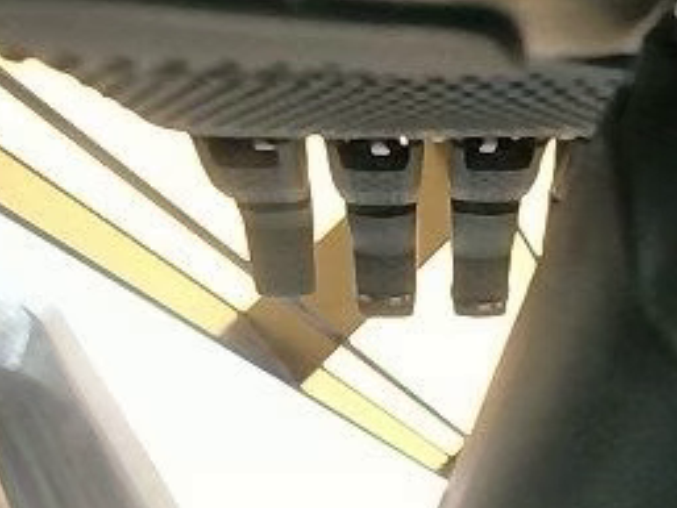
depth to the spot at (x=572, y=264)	5.9 centimeters
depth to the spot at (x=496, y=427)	6.6 centimeters
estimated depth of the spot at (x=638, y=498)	5.6 centimeters
